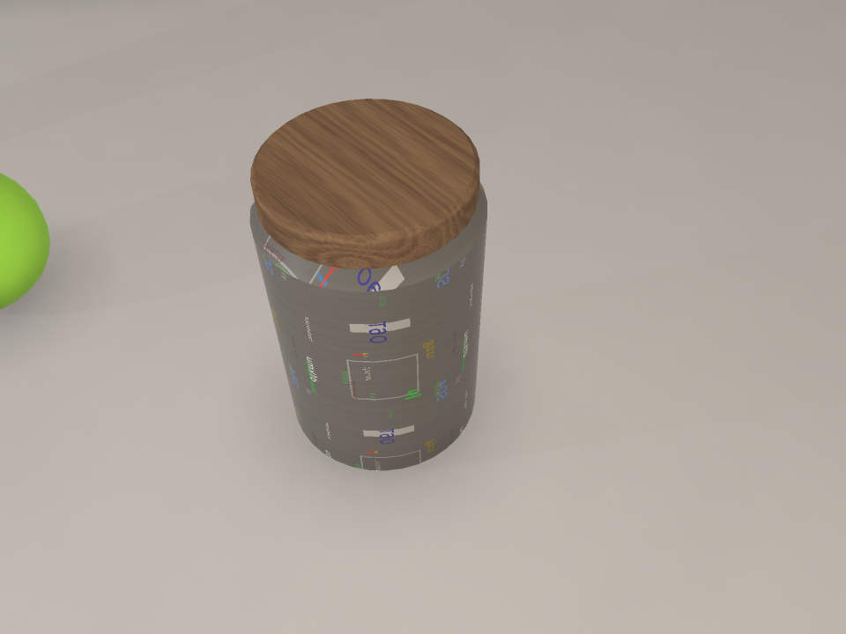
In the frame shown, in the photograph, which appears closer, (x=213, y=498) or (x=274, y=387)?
(x=213, y=498)

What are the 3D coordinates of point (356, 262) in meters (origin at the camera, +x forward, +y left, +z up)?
(0.245, 0.021, 0.017)

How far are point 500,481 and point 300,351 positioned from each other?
0.365ft

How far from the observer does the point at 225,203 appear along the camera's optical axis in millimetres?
464

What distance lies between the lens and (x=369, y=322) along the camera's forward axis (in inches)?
10.30

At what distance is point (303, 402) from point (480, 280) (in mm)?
93

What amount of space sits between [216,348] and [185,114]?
0.21 metres

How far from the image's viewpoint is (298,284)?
0.842ft

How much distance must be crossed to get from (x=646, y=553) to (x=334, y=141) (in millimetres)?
206

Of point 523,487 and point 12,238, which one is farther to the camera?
point 12,238

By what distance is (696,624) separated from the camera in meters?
0.30

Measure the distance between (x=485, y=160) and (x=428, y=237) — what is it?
0.26 metres

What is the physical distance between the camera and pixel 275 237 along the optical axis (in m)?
0.25

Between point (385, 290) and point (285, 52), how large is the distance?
1.276 ft

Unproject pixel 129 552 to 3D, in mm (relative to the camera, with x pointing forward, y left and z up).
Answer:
(319, 122, -98)

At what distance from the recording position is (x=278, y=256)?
0.26 m

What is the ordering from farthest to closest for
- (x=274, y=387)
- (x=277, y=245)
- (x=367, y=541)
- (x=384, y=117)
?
(x=274, y=387) → (x=367, y=541) → (x=384, y=117) → (x=277, y=245)

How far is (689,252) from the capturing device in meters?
0.43

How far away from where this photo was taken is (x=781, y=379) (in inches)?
14.69

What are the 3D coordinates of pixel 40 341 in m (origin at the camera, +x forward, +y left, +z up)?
(0.395, 0.196, -0.012)

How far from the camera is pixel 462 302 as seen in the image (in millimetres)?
278

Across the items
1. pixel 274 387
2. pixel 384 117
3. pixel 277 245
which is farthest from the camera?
pixel 274 387

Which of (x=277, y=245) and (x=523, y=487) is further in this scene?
(x=523, y=487)
